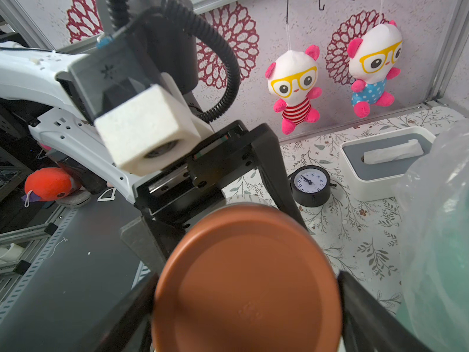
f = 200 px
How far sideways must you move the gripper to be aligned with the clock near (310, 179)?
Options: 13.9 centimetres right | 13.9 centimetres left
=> 13.9 centimetres right
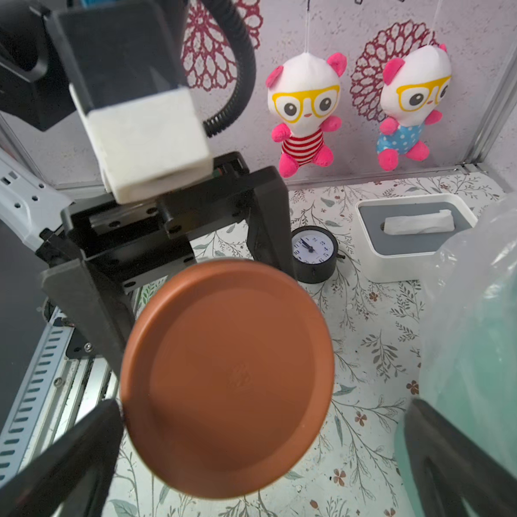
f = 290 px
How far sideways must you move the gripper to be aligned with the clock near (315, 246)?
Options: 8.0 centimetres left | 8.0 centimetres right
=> 8.0 centimetres right
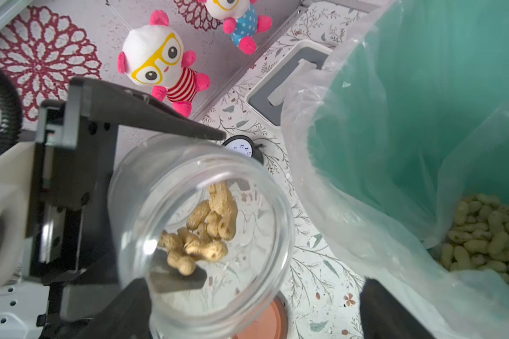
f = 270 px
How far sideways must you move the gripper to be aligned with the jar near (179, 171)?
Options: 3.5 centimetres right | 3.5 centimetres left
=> 3.5 centimetres left
